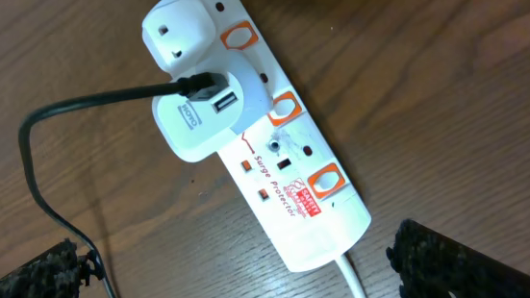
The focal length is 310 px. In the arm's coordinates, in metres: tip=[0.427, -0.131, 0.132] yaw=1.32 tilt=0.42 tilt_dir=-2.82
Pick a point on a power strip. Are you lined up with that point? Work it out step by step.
Power strip: at (283, 165)
Going straight down, the gripper lands at: (267, 183)
Gap right in the image ≈ 0.010 m
Gap up in the image ≈ 0.012 m
Image right, in the arm's axes = (cos(yaw), sin(yaw)) = (cos(1.32), sin(1.32)) = (0.248, 0.969)
Image up, in the arm's axes = (-sin(yaw), cos(yaw)) = (-0.969, 0.248)
Move = gap right · image right + gap up · image up = 0.010 · (0.248, 0.969) + 0.012 · (-0.969, 0.248) = (-0.009, 0.013) m
Target = tip + move = (0.427, -0.131) + (-0.009, 0.013) = (0.418, -0.118) m
Length of the move = √((-0.009)² + 0.013²) = 0.016 m
Lined up (within 0.02 m)? 0.016 < 0.02, so yes
